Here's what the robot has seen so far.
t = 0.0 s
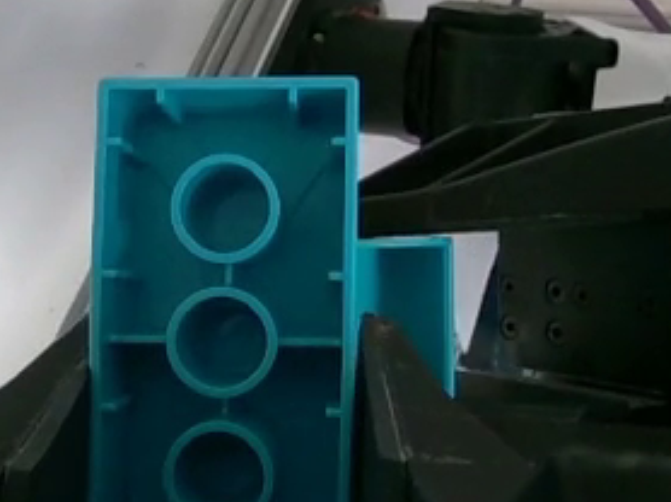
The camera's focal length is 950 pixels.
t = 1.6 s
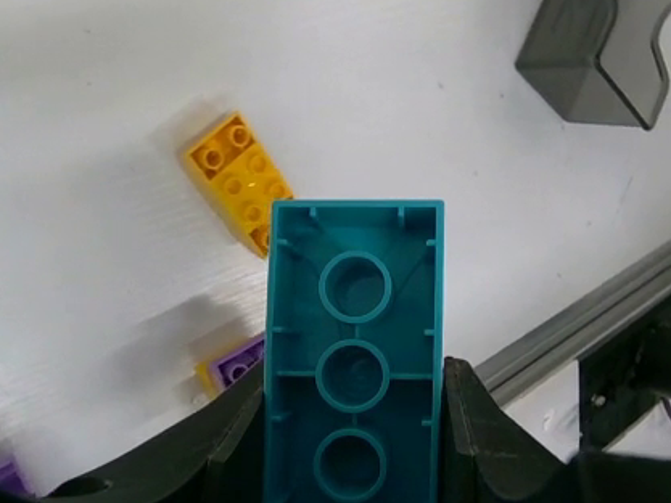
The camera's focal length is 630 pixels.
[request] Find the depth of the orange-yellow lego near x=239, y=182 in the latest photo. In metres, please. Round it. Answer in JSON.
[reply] {"result_m": 0.29}
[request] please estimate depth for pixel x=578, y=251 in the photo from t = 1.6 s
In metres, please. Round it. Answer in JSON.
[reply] {"result_m": 0.49}
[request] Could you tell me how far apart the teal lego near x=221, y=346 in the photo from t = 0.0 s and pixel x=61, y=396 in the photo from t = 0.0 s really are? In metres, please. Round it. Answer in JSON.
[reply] {"result_m": 0.02}
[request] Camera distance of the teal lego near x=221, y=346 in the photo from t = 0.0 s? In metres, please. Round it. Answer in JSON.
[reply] {"result_m": 0.12}
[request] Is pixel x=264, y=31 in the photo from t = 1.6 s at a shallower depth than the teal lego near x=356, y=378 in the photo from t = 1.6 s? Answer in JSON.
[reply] {"result": false}
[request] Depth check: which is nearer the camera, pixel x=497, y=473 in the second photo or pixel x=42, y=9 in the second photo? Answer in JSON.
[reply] {"result": "pixel x=497, y=473 in the second photo"}
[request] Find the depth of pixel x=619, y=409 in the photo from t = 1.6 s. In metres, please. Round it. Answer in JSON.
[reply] {"result_m": 0.56}
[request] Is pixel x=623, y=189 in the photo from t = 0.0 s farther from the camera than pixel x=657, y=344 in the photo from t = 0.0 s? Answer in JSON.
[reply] {"result": false}
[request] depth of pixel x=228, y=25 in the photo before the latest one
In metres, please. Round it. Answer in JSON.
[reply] {"result_m": 0.44}
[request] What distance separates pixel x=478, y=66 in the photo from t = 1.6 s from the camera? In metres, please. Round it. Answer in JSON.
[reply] {"result_m": 0.39}
